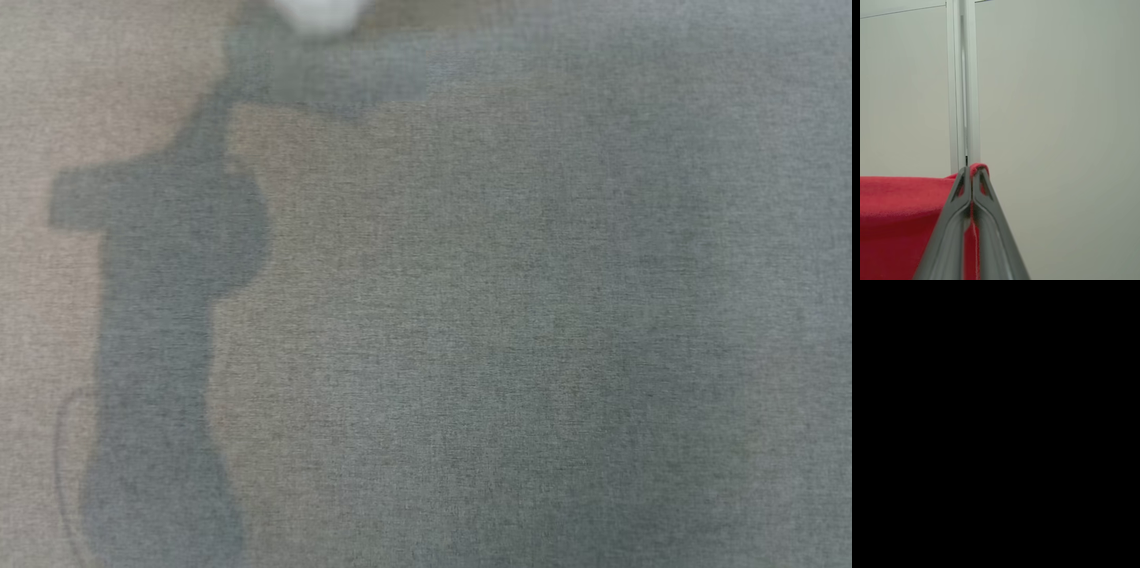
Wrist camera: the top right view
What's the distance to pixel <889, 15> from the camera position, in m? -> 0.399 m
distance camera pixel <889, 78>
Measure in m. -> 0.378 m
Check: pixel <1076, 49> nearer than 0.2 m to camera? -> No
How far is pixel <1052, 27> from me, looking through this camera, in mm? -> 411 mm
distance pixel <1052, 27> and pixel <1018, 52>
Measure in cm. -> 9.0 cm
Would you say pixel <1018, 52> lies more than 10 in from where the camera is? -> Yes
